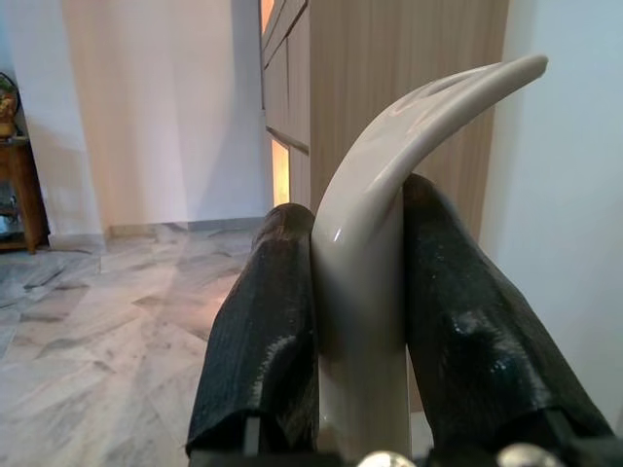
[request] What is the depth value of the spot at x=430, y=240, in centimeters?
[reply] Roughly 6.7 centimetres from the viewpoint.
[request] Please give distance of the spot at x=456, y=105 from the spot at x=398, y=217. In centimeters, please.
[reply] approx 2.2 centimetres
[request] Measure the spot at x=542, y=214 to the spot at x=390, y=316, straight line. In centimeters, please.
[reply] Straight line: 85.9 centimetres.
